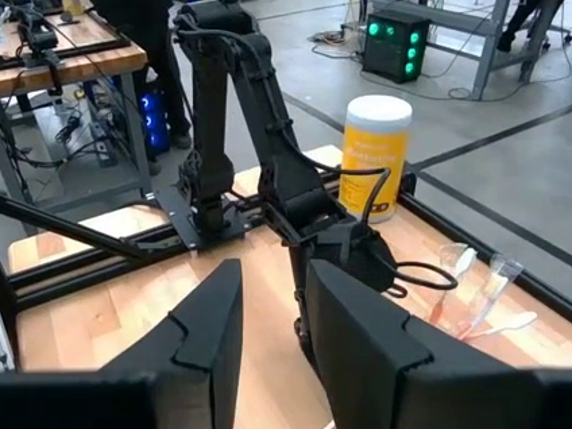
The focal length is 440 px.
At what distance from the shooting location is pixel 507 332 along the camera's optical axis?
0.653 metres

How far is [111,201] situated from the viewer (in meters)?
2.008

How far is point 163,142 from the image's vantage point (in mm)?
2432

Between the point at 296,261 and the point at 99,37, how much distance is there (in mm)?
1818

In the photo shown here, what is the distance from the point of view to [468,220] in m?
2.251

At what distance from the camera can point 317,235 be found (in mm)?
483

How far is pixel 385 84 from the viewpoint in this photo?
368.4cm

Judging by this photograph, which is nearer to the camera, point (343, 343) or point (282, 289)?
point (343, 343)

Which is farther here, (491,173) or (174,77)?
(491,173)

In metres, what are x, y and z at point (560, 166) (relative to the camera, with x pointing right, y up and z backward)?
(1.554, 0.275, -2.665)

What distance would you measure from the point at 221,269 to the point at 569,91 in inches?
164.05

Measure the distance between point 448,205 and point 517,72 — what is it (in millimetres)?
2195

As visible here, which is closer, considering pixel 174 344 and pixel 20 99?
pixel 174 344

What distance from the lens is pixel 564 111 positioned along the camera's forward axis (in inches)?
128.14

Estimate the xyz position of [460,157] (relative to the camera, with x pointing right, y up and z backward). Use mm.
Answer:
(1036, 346, -2744)

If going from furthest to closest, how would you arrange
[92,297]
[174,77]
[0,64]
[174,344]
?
[174,77] → [0,64] → [92,297] → [174,344]

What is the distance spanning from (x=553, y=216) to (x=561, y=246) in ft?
0.780

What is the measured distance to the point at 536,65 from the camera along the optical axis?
157.46 inches

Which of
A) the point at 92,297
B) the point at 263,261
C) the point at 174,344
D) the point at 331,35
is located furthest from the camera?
the point at 331,35

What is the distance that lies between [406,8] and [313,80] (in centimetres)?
90.0

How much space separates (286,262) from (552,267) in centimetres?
168.3

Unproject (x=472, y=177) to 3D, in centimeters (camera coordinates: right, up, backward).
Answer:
(103.3, 20.9, -256.6)

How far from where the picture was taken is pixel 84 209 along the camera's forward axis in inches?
76.91
